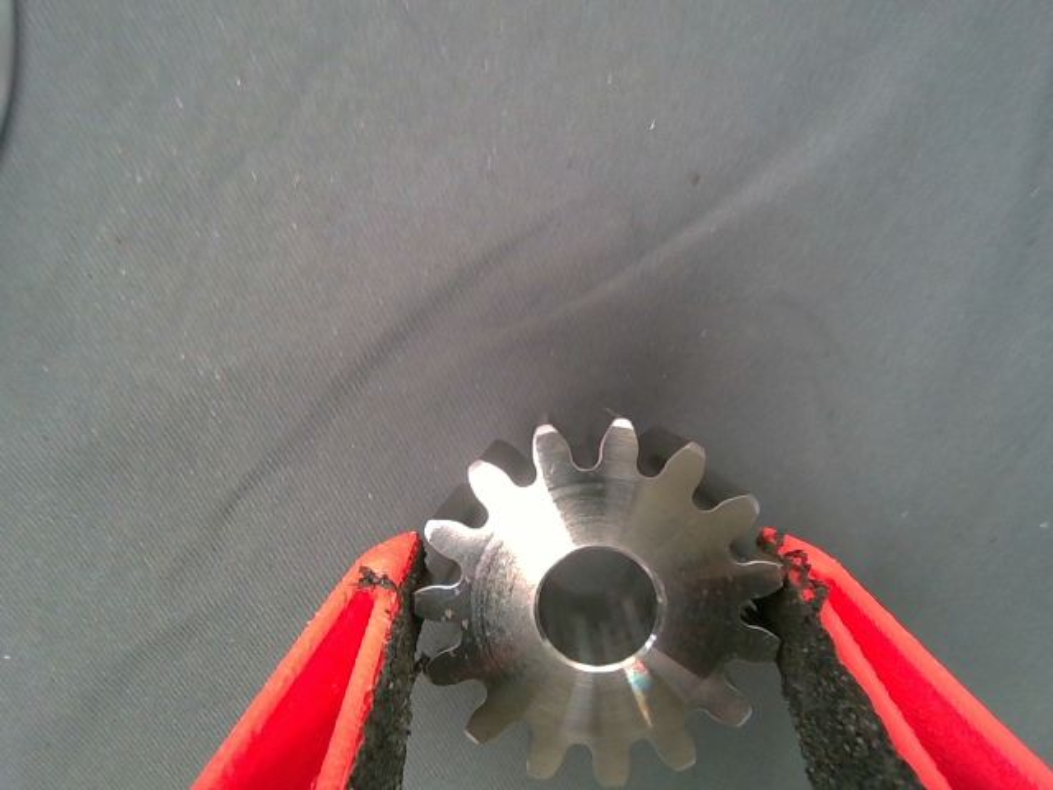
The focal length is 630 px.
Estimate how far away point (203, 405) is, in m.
0.13
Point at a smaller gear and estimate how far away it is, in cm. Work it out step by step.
Location: (596, 613)
Edges: (581, 744), (621, 419)
Span in the image = sqrt((621 - 581)^2 + (744 - 419)^2) = 327 px
Actual span: about 4.3 cm
Distance = focal length * actual span / span in the image = 630 * 4.3 / 327 = 8.3 cm
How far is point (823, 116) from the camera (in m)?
0.12
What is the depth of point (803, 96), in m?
0.12
